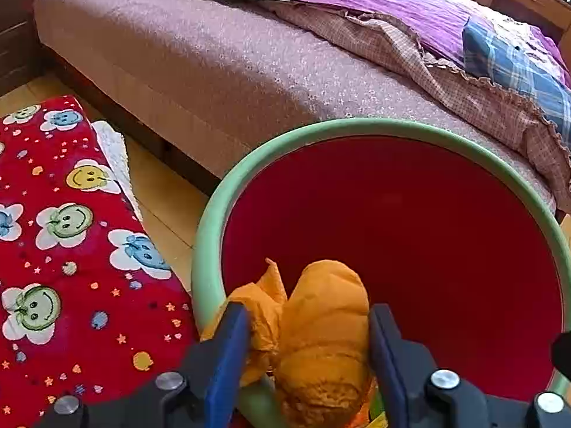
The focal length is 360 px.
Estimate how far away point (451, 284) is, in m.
0.302
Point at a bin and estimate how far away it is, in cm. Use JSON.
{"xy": [567, 255], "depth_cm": 20.5}
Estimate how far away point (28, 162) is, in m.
0.195
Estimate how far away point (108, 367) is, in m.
0.130
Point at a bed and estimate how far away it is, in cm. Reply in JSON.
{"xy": [259, 68], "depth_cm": 59.3}
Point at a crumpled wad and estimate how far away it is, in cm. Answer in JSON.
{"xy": [324, 349], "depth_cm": 10.5}
